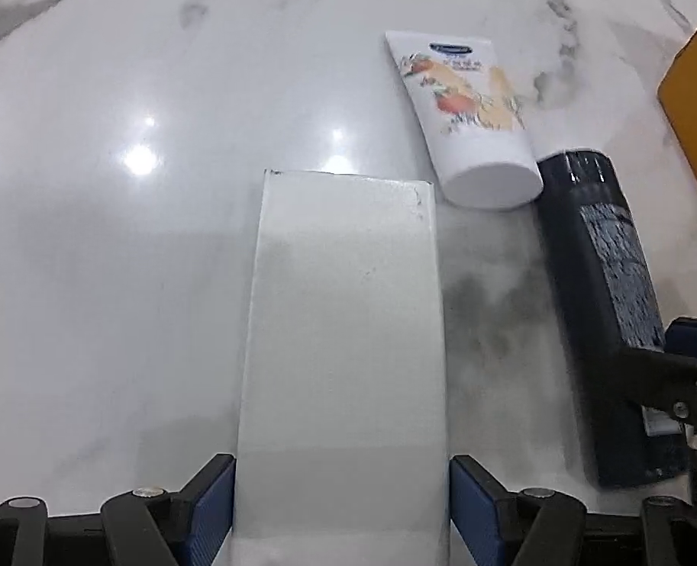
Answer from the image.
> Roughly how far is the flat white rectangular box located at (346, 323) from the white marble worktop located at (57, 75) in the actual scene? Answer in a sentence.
The direct distance between the flat white rectangular box located at (346, 323) and the white marble worktop located at (57, 75) works out to 7.5 inches.
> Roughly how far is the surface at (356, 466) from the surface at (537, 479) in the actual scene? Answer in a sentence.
The direct distance between the surface at (356, 466) and the surface at (537, 479) works out to 3.2 inches.
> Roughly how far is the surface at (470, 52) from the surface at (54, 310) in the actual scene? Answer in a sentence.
The direct distance between the surface at (470, 52) and the surface at (54, 310) works out to 8.6 inches.
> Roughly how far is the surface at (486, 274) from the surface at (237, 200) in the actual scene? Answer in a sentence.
The direct distance between the surface at (486, 274) and the surface at (237, 200) works out to 4.0 inches.
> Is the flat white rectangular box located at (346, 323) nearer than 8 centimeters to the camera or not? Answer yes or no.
no
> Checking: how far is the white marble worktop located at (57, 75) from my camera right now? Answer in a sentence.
The white marble worktop located at (57, 75) is at a depth of 9.1 inches.
